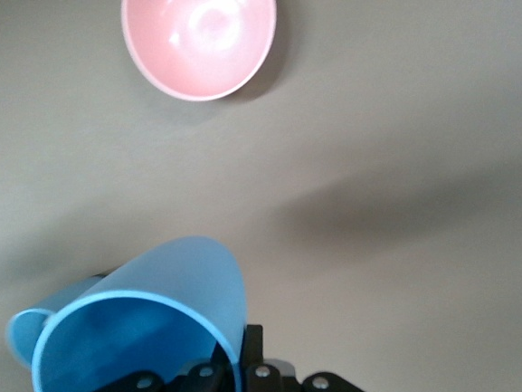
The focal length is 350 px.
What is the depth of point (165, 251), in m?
0.17
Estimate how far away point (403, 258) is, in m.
0.39
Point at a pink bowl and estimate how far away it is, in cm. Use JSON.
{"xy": [197, 49], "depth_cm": 34.6}
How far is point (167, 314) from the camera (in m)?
0.22
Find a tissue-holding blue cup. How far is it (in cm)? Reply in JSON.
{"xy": [157, 316], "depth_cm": 21.3}
